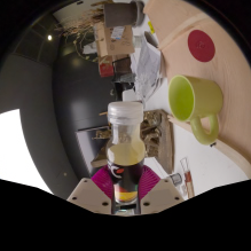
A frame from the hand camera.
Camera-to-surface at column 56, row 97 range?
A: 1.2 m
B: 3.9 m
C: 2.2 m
C

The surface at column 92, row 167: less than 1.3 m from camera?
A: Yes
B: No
B

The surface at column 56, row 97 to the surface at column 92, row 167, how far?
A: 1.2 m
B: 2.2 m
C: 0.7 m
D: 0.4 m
B

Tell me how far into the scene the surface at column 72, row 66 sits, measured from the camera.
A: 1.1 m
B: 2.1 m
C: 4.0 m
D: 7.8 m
B

